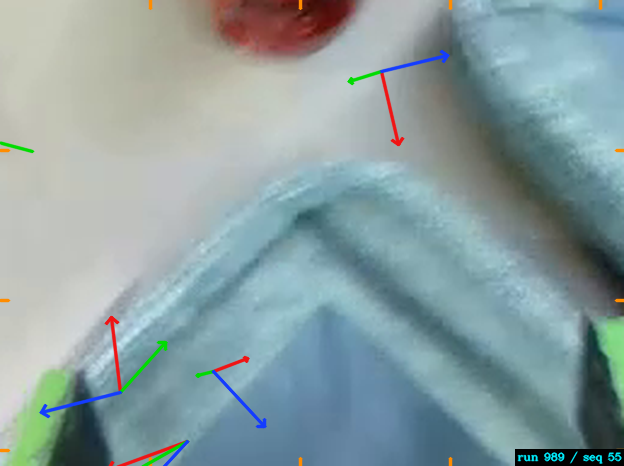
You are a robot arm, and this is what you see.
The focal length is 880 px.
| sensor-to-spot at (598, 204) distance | 8.0 in. |
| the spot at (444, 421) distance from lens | 10.6 in. |
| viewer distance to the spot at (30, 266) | 11.3 in. |
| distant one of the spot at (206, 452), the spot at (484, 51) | The spot at (206, 452). |
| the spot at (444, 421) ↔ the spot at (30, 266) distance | 5.7 in. |
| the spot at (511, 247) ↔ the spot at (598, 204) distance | 2.8 in. |
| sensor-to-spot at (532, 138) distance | 8.1 in. |
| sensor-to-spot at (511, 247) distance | 10.7 in. |
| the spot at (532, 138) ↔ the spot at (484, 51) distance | 1.1 in. |
